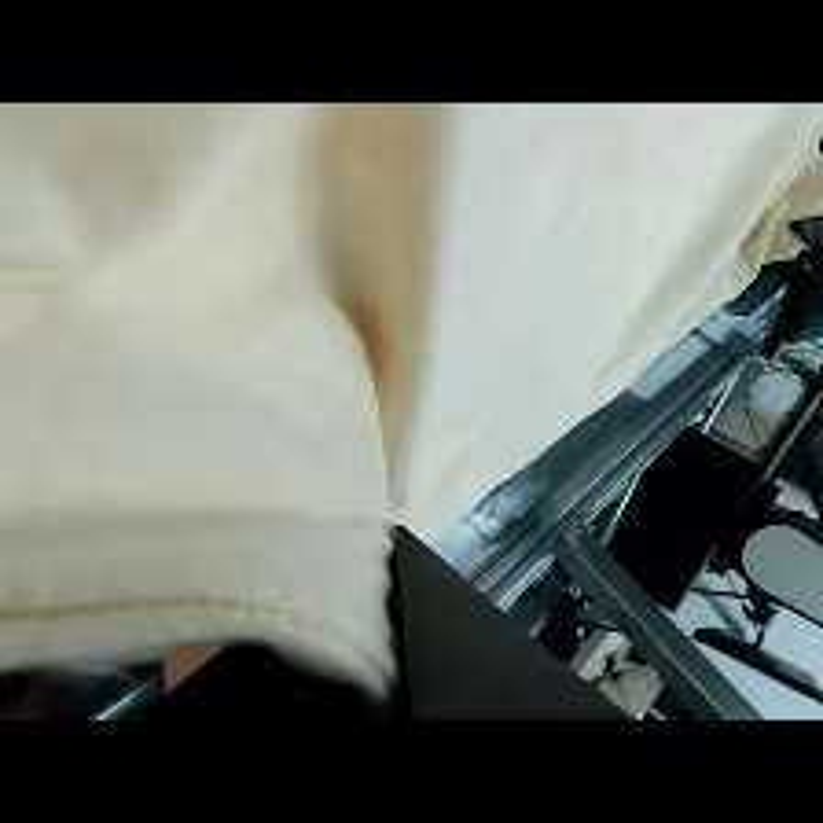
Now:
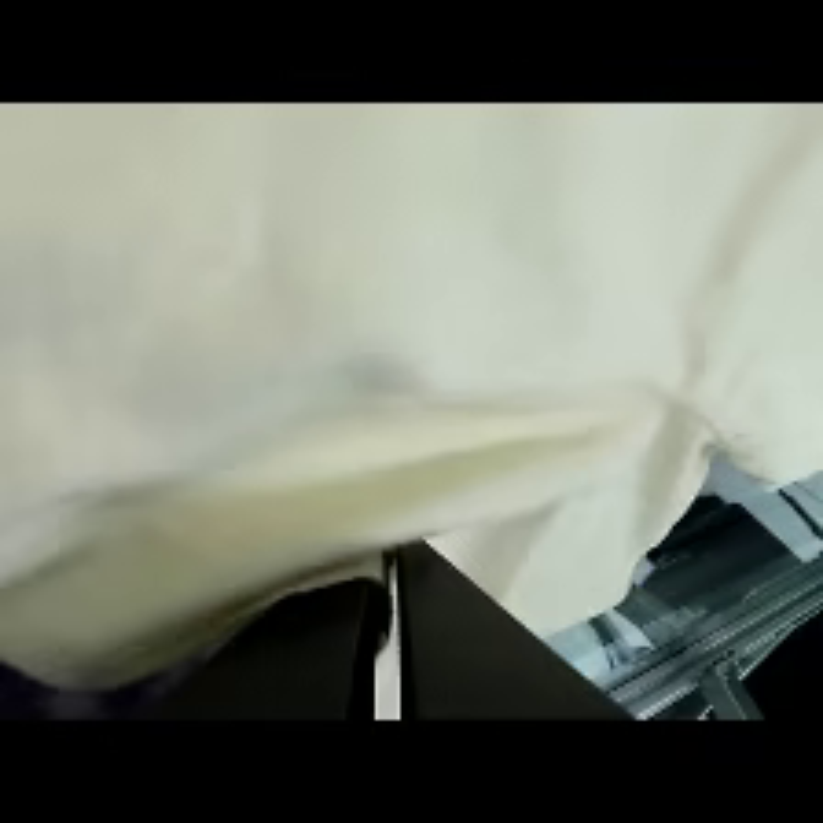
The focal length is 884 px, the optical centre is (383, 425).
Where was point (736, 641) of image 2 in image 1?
[583, 503]
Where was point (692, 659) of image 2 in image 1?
[547, 529]
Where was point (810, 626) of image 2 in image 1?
[661, 461]
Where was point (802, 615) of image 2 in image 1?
[650, 453]
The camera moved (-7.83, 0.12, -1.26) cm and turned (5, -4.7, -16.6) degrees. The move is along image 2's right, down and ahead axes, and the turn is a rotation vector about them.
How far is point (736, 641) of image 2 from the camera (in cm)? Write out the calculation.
In image 1: (583, 503)
Lens distortion: small
With the camera's turn undone = (583, 503) rotated by (-5, 4.7, 16.6) degrees = (620, 650)
Disparity in x = 620 − 736 = -116 px
Pixels from centre = 620 − 383 = 237 px
Depth = (focal length × move right − pixels from centre × move ahead) / disparity = (884 × (-7.83) − 237 × (-1.26)) / (-116) = (-6921.72 − (-298.62)) / (-116) = -6623.1 / (-116) = 57.1 cm
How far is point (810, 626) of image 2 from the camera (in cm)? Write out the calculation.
In image 1: (661, 461)
Lens distortion: small
With the camera's turn undone = (661, 461) rotated by (-5, 4.7, 16.6) degrees = (711, 632)
Disparity in x = 711 − 810 = -99 px
Pixels from centre = 711 − 383 = 328 px
Depth = (focal length × move right − pixels from centre × move ahead) / disparity = (884 × (-7.83) − 328 × (-1.26)) / (-99) = (-6921.72 − (-413.28)) / (-99) = -6508.44 / (-99) = 65.7 cm
